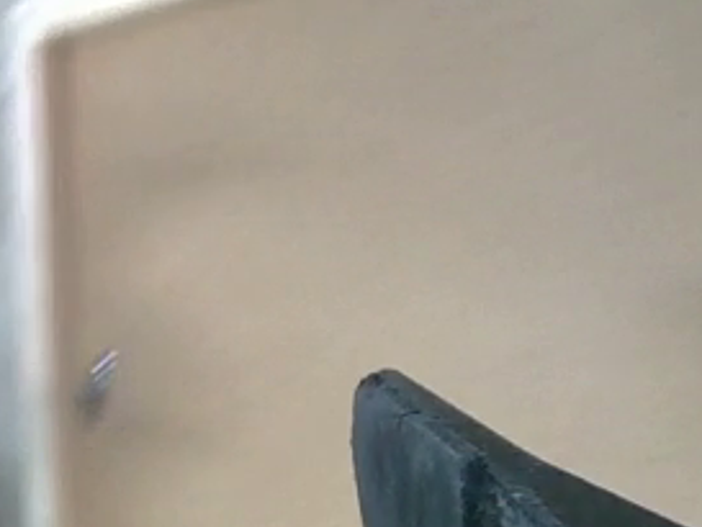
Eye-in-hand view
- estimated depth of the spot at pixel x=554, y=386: 26.2 centimetres
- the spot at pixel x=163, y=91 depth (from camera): 32.6 centimetres
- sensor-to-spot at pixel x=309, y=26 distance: 29.7 centimetres
